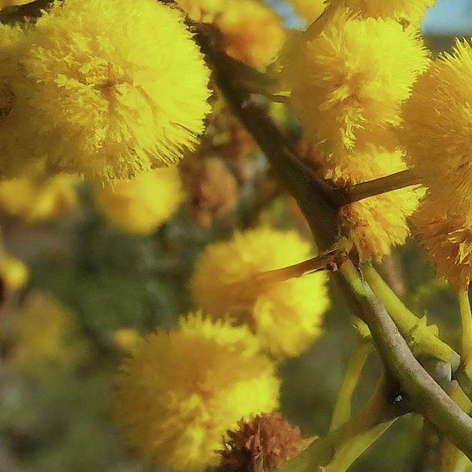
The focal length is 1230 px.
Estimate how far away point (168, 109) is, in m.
0.068
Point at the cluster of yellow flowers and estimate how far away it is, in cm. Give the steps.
Pixel: (220, 348)
Endpoints: (142, 455), (302, 238)
Size in pixels = sqrt((302 - 142)**2 + (455 - 238)**2) = 270 px
Real size ~ 1.9 cm
Distance = focal length * real size / size in pixels = 1230 * 1.9 / 270 = 8.7 cm
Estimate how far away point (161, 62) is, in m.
0.068
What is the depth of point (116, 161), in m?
0.069
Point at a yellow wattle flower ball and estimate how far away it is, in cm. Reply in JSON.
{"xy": [116, 82], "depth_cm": 6.8}
